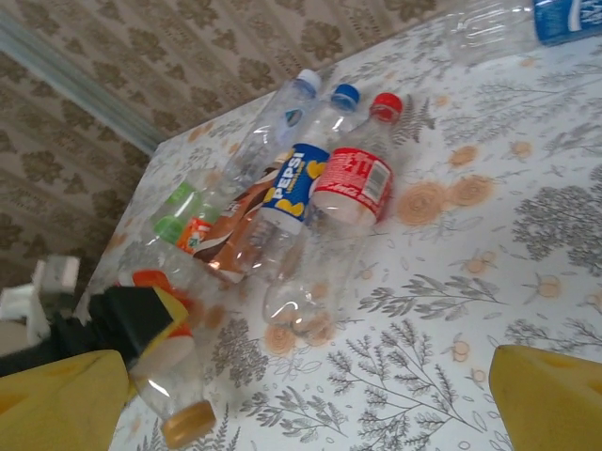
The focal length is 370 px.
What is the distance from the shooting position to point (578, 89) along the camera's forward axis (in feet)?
0.941

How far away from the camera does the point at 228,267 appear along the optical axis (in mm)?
368

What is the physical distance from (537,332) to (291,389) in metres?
0.190

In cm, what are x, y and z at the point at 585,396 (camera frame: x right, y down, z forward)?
(5.0, 3.0, 6.5)

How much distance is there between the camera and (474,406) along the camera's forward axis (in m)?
0.224

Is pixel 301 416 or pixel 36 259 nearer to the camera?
pixel 301 416

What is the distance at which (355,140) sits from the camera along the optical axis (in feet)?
1.079

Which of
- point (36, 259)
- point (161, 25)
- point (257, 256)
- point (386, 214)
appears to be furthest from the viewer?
point (36, 259)

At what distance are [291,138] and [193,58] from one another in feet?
0.975

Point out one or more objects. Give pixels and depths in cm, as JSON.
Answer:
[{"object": "held bottle", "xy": [155, 362], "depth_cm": 29.6}, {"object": "Pepsi bottle", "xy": [296, 178], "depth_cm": 35.4}]

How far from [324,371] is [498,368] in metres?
0.225

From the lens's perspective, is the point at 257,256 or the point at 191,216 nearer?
the point at 257,256

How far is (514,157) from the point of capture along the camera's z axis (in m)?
0.291

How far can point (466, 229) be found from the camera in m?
0.285

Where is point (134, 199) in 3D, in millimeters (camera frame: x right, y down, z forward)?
(-344, -52, 745)

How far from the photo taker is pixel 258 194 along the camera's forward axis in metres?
0.403

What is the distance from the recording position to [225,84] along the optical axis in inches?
26.49

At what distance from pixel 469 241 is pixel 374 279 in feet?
0.268
